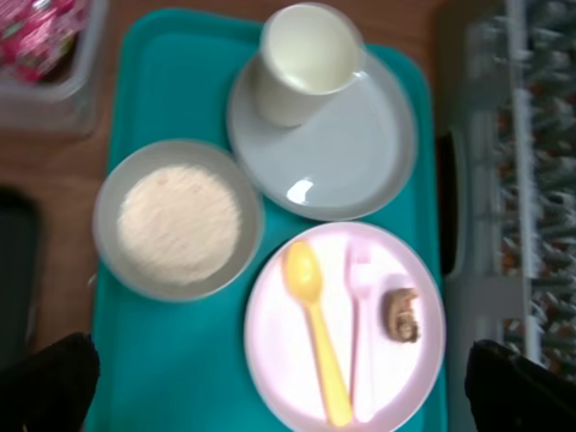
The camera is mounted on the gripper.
Suppose the planner flips the frame vertically. Which side, left or right, holds the teal serving tray at (177, 388)? Format: JSON
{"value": "left"}
To spot the small grey bowl at (190, 151) near the end of an edge-to-edge sweep of the photo, should the sweep begin at the left or right edge? Format: JSON
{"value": "right"}
